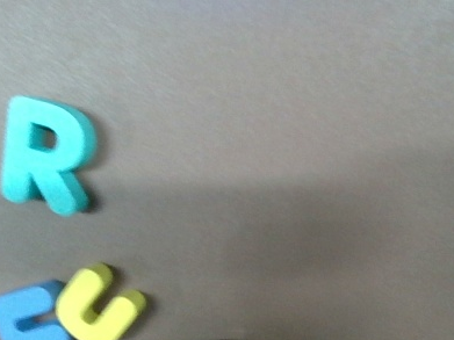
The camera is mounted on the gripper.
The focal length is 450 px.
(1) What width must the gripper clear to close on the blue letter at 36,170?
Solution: Approximately 1.0 inches.
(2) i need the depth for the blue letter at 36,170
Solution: Approximately 5.5 inches.
